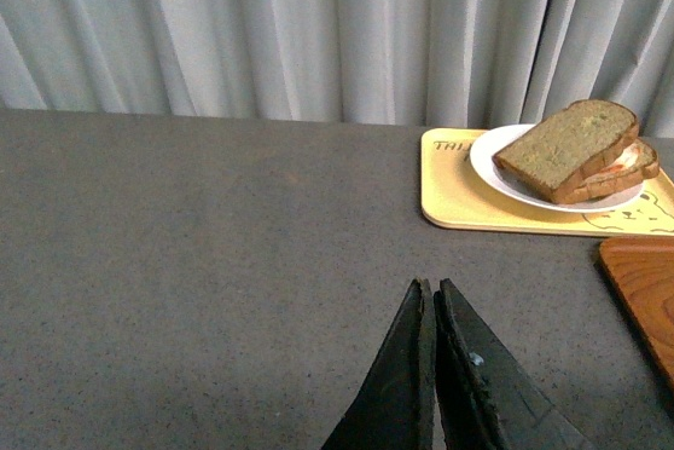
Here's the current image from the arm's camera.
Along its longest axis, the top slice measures 14.5 cm.
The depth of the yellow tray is 56.3 cm.
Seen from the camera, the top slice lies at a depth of 54.1 cm.
